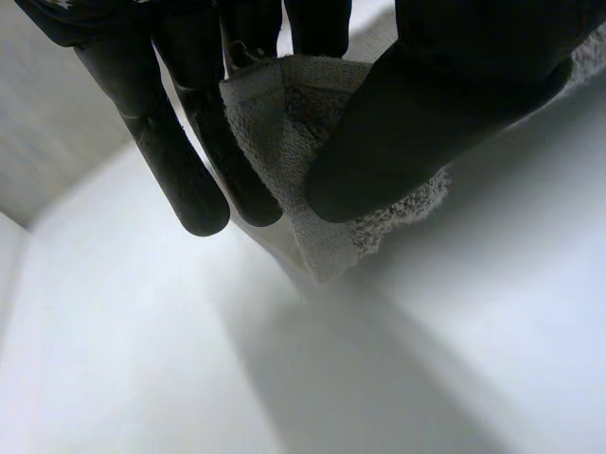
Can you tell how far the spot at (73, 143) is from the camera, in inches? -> 24.7
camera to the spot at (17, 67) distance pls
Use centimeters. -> 55.3
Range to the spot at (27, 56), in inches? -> 21.8
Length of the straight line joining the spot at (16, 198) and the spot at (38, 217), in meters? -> 0.048
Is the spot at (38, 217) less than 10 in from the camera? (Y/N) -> N
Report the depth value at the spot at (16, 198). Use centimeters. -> 62.1
